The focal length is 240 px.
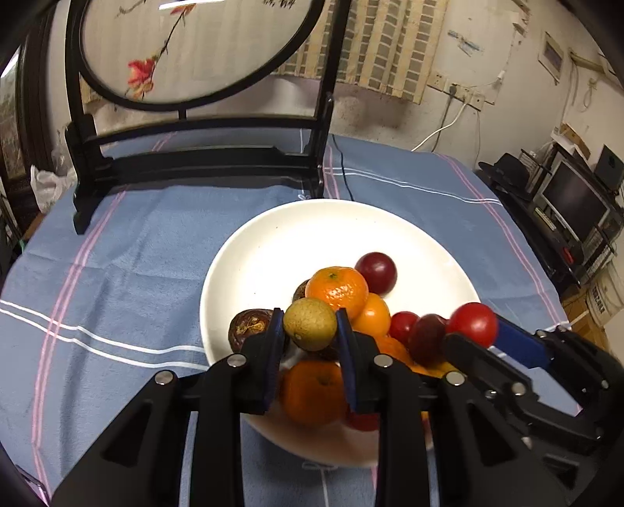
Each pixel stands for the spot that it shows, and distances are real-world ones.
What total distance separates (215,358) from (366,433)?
11.5 cm

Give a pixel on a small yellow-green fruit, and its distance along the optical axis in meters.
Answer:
(310, 323), 0.107 meters

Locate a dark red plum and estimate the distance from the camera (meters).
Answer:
(376, 271), 0.197 meters

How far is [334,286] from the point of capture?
0.508ft

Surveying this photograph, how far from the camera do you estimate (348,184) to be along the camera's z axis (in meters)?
0.361

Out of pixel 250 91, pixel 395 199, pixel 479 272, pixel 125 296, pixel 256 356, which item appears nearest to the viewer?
pixel 256 356

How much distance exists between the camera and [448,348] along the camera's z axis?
3.89 inches

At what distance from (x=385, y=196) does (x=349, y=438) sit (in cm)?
33.0

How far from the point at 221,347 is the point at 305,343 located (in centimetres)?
7.1

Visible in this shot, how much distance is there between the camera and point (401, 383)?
64 mm

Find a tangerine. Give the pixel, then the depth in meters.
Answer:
(337, 289), 0.154 meters

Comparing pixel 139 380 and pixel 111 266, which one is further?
pixel 111 266

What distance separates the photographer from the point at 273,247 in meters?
0.229

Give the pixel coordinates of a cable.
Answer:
(343, 172)

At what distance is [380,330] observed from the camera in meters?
0.169

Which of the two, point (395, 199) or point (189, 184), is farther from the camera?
point (395, 199)

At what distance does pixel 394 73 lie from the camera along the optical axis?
24.49 inches

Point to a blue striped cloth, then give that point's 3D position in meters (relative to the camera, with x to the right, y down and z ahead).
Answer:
(117, 273), at (-0.198, 0.017, 0.190)

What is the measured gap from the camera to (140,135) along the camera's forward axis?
0.218m

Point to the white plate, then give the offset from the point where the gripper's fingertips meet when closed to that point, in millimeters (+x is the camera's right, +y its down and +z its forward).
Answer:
(273, 250), offset (-33, -41, 98)

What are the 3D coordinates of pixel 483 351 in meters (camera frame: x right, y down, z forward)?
(0.078, 0.042, 0.080)

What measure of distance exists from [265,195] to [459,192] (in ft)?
1.283

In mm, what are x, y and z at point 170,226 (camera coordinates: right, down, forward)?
(-162, -36, 246)
